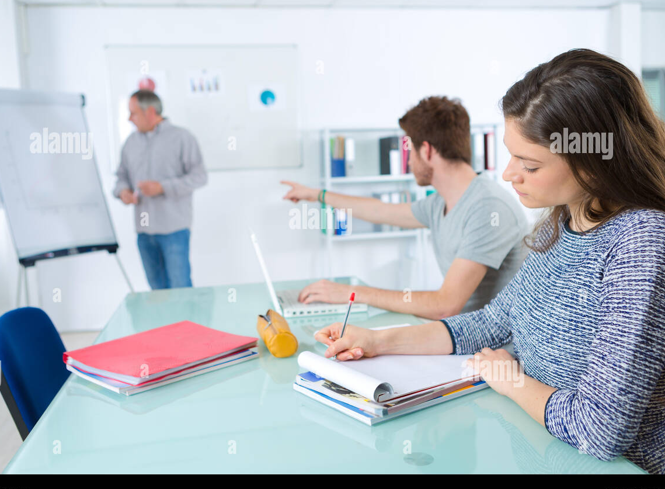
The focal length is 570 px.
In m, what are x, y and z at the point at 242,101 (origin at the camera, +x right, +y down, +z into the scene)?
(-0.70, -1.10, 4.40)

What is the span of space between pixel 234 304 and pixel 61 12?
3.23m

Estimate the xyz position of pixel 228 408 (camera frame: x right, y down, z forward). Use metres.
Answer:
(-0.20, 0.31, 1.08)

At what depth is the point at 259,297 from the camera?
2.04 m

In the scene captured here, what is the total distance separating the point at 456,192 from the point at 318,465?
4.52ft

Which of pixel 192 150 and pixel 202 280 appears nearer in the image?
pixel 192 150

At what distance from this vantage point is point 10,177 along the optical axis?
3059 mm

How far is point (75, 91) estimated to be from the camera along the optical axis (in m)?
4.13

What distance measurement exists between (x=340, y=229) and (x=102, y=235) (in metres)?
1.76

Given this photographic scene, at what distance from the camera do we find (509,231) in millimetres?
1853

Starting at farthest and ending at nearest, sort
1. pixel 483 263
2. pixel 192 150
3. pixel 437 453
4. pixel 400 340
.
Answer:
pixel 192 150 → pixel 483 263 → pixel 400 340 → pixel 437 453

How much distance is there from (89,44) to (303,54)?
1570 millimetres

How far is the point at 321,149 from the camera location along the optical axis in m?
4.54

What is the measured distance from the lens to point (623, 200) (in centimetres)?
100

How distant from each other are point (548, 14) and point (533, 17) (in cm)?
14

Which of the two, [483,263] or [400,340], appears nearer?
[400,340]

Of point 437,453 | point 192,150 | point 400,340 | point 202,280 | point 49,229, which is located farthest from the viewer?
point 202,280

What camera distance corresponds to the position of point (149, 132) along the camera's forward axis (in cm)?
373

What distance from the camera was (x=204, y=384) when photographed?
120 centimetres

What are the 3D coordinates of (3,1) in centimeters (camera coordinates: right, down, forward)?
(-225, -166, 387)

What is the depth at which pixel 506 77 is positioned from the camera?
15.8 ft

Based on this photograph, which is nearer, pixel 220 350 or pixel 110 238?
pixel 220 350

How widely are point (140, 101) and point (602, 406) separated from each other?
3.43 metres
